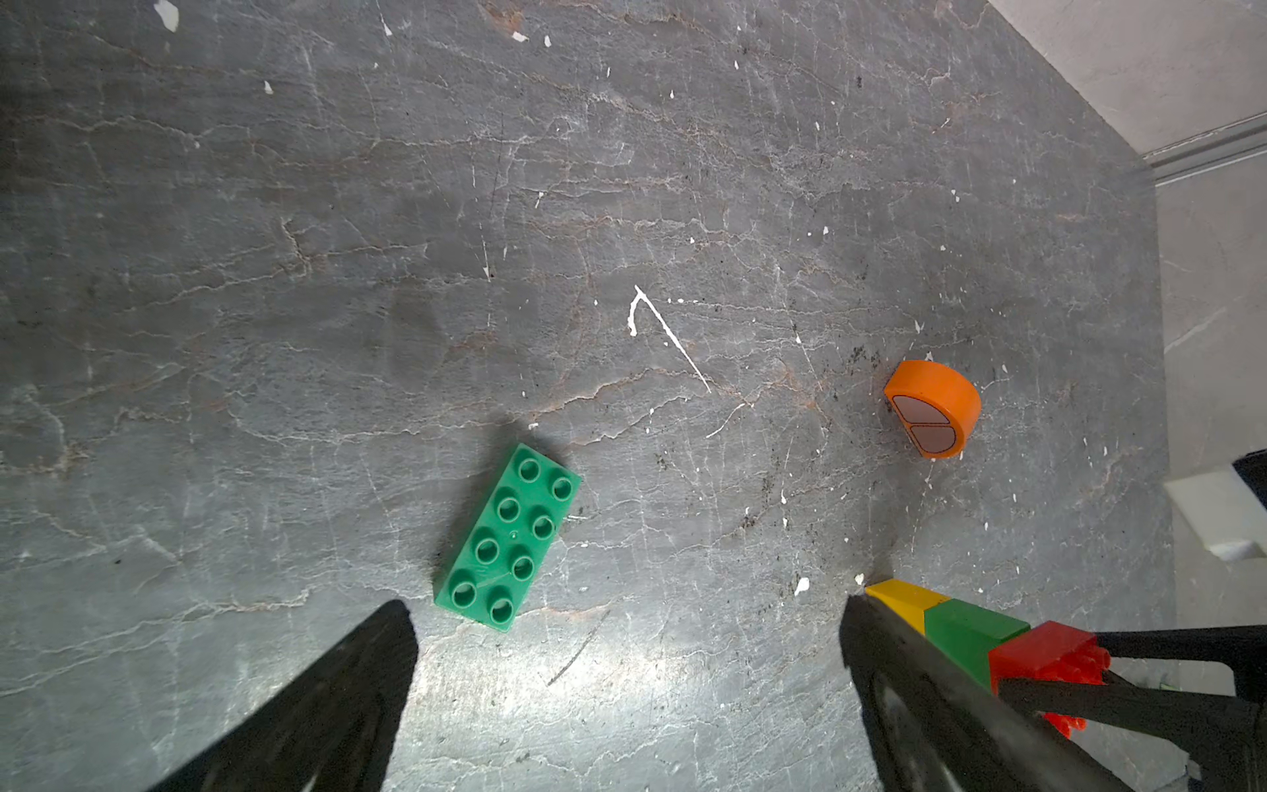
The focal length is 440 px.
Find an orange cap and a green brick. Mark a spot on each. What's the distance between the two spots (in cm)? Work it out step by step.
Orange cap: at (934, 400), depth ≈ 29.3 cm
Green brick: at (482, 589), depth ≈ 17.2 cm
Offset across the image ≈ 26.7 cm
Depth offset = 29.3 - 17.2 = 12.1 cm
Total distance = √(offset across the image² + depth offset²) = √(26.7² + 12.1²) = 29.3 cm
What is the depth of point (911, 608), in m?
0.270
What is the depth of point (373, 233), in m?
0.182
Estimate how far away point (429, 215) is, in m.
0.192
